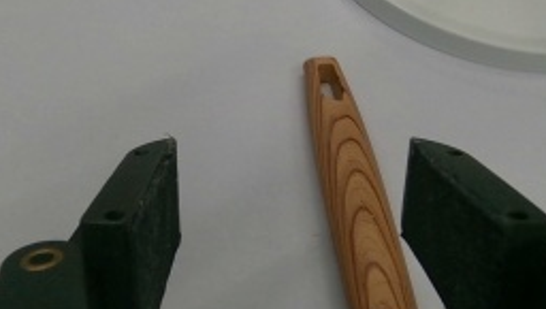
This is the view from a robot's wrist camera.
> How far off is the spot at (x=461, y=105) from whoever took this picture in centimetres? No need to be exact.
21 centimetres
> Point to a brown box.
Can't see any brown box
> Please report the distance between the lens and the spot at (x=436, y=299). Give it in centimetres. No need to be exact.
16 centimetres
